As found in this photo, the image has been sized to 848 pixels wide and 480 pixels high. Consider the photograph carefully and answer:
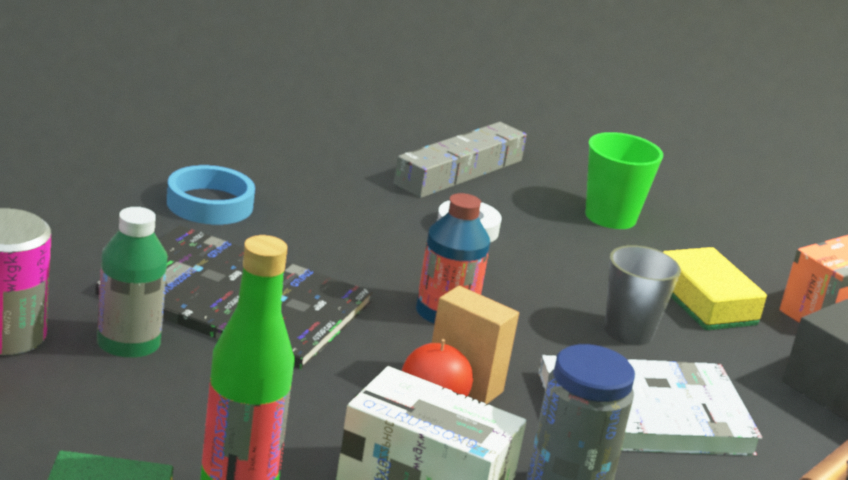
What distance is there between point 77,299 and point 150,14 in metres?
0.781

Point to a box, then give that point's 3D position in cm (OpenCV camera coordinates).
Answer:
[459, 159], at (4.0, -9.2, 178.9)

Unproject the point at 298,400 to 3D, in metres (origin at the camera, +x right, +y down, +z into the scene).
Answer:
(-0.109, 0.140, 1.366)

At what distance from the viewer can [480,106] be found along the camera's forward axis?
202.9 centimetres

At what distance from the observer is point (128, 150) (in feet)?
5.775

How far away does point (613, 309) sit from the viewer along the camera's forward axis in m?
1.529

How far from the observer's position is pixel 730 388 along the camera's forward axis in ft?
4.765

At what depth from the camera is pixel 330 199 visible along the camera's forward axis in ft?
5.659

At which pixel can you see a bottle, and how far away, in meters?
(132, 287), 1.354 meters

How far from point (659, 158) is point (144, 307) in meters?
0.644

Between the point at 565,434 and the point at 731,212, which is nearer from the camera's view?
the point at 565,434

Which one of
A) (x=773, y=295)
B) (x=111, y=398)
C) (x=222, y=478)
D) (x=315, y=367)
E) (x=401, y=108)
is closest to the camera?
(x=222, y=478)

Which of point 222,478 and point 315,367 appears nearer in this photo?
point 222,478

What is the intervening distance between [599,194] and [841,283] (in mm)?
298

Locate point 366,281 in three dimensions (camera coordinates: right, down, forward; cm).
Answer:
(-5.8, 4.2, 157.3)

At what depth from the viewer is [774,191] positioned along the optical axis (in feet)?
6.312

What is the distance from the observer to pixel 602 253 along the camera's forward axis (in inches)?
67.13

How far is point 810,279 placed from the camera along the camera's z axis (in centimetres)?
160.6

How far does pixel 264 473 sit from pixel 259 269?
170 mm
